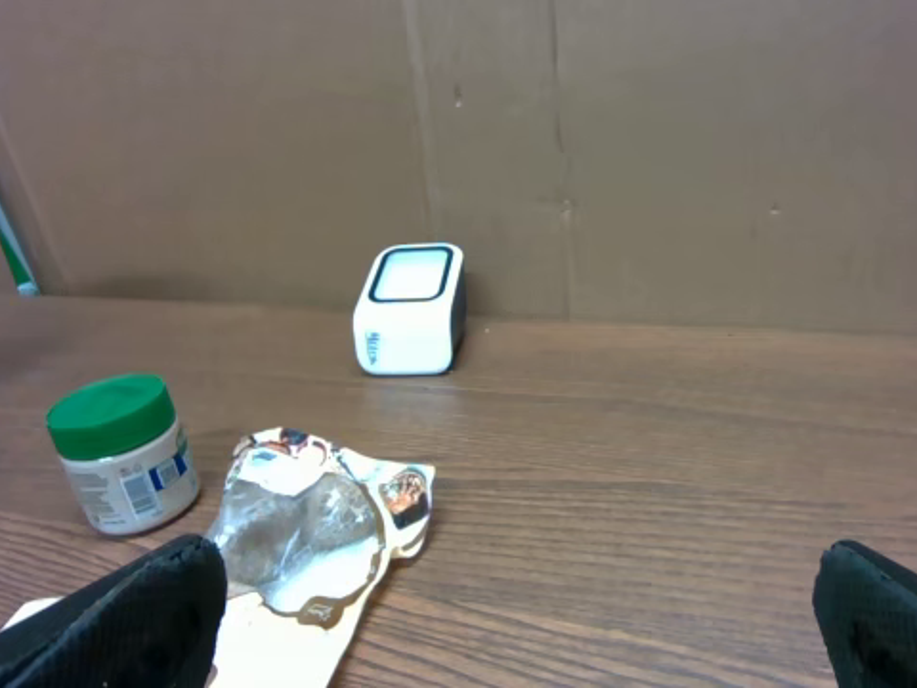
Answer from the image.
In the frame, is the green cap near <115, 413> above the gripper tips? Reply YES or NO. YES.
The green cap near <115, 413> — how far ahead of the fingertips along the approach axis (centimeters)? The green cap near <115, 413> is 24.6 centimeters ahead.
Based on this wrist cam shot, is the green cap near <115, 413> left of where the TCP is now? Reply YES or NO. YES
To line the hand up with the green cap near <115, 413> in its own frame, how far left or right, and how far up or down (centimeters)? Move the gripper 24.8 centimeters to the left and 12.2 centimeters down.
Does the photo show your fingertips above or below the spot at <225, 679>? The fingertips appear above the spot at <225, 679> in the photo.
